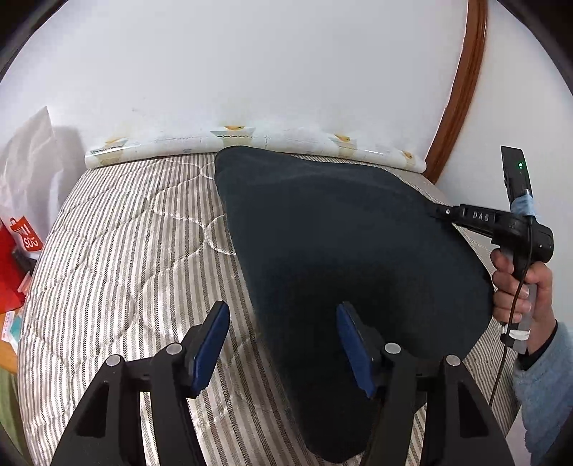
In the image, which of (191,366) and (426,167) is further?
(426,167)

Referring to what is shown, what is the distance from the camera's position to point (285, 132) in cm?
41.1

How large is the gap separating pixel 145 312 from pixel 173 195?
179mm

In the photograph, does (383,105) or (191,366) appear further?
(383,105)

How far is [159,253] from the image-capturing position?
0.689ft

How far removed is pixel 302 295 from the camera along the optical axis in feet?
0.500

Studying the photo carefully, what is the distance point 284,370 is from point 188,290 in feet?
0.385

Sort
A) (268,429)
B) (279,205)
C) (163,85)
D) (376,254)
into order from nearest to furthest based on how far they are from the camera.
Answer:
1. (268,429)
2. (376,254)
3. (279,205)
4. (163,85)

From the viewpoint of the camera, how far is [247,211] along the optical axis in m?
0.207

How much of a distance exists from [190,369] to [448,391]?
90mm

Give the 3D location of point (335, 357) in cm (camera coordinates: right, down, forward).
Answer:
(3.2, 6.8, 12.5)

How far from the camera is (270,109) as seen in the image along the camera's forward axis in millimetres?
396

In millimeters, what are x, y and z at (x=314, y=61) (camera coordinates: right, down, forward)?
(63, -390, 336)

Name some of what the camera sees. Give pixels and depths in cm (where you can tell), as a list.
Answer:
- dark navy garment (340, 233): 18.8 cm
- striped mattress (125, 251): 20.1 cm
- rolled patterned mat (250, 137): 38.0 cm
- white bag (24, 160)
- red bag (7, 277)

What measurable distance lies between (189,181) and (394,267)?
301 mm

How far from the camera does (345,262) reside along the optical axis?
6.65 inches

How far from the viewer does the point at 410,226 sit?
0.683ft

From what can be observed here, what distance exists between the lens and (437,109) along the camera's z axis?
491 millimetres
